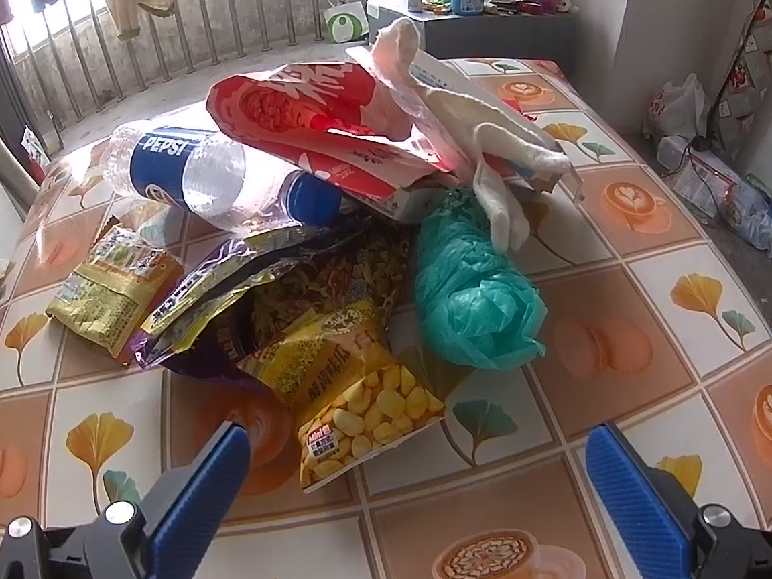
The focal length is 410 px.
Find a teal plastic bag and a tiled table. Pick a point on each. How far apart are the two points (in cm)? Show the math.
Teal plastic bag: pixel (470, 300), depth ~ 17.1 cm
Tiled table: pixel (507, 575), depth ~ 14.7 cm
Offset across the image ~ 11.8 cm
Depth offset = 17.1 - 14.7 = 2.4 cm
Distance = sqrt(offset across the image**2 + depth offset**2) = sqrt(11.8**2 + 2.4**2) = 12.0 cm
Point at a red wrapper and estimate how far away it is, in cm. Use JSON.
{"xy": [319, 119], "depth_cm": 19.8}
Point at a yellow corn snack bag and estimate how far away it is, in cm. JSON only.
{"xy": [356, 414], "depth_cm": 16.2}
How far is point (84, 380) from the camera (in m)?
0.199
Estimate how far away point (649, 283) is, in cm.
24.0
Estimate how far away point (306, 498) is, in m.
0.168
